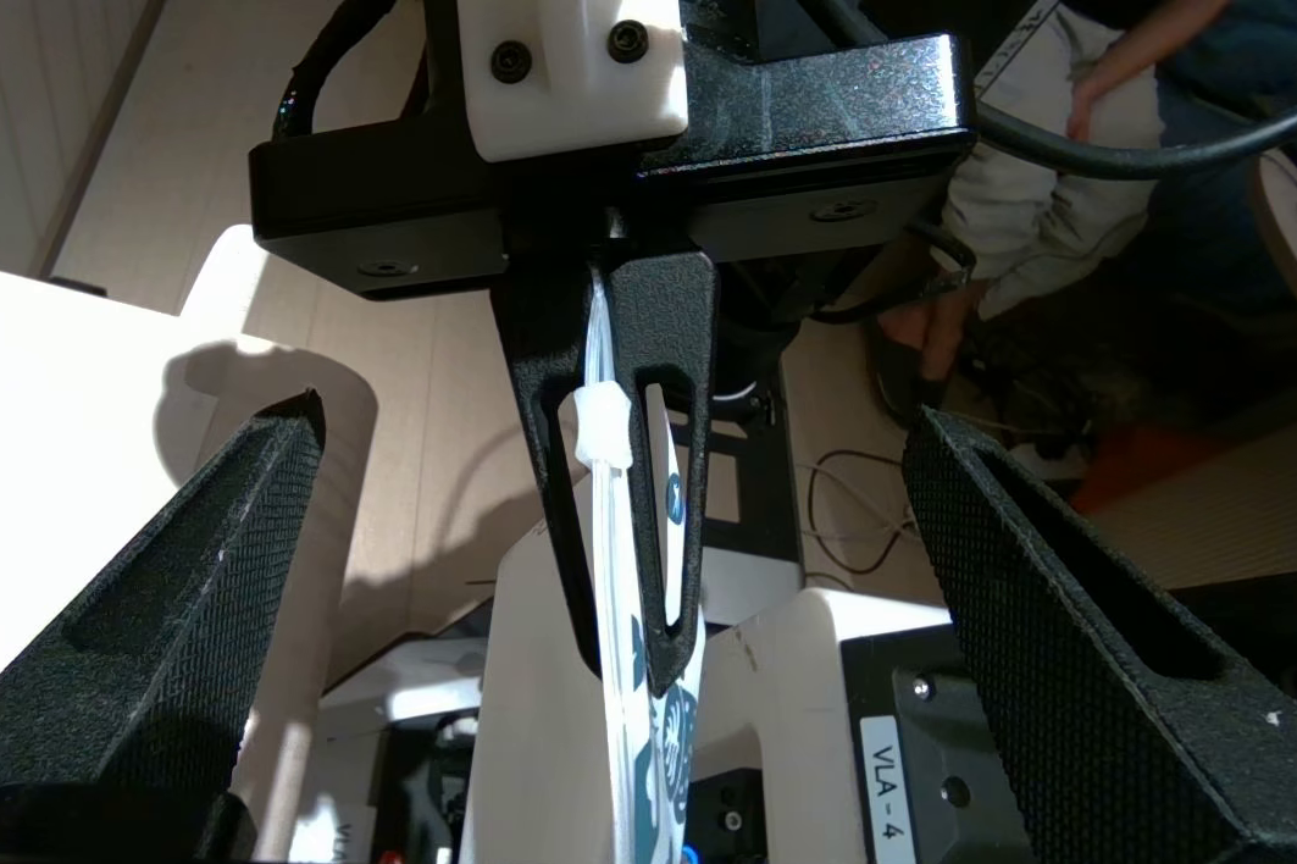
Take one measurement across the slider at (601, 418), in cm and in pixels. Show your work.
Actual size ≈ 1.4 cm
Edge pixels: (601, 381), (603, 465)
Size in the image = √((603 - 601)² + (465 - 381)²) = 84 px
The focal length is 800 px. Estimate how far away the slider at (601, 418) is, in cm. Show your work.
Distance from the camera = focal length × actual size / size in the image = 800 × 1.4 / 84 = 13.3 cm
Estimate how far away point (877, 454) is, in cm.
164.5
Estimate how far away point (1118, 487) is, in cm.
164.8
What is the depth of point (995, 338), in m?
1.863
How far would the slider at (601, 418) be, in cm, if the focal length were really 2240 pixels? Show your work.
Distance from the camera = focal length × actual size / size in the image = 2240 × 1.4 / 84 = 37.3 cm
